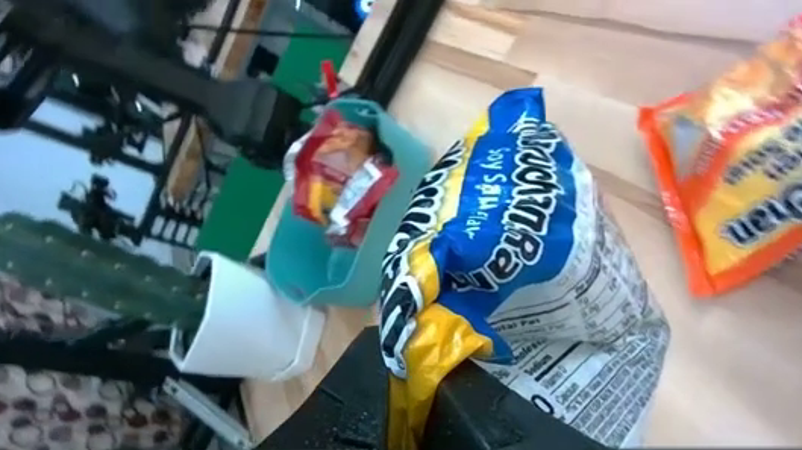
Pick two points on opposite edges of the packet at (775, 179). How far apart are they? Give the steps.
Actual size ≈ 9.5 cm
Opposite edges: (740, 64), (797, 250)
Size in the image = √((797 - 740)² + (250 - 64)²) = 195 px
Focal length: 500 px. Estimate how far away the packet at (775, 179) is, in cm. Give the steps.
Distance = focal length × actual size / size in the image = 500 × 9.5 / 195 = 24.4 cm
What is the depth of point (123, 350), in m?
0.643
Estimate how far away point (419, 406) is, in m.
0.083
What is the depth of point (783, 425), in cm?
22.2
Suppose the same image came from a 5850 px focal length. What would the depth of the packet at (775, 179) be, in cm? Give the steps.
Distance = focal length × actual size / size in the image = 5850 × 9.5 / 195 = 285.0 cm
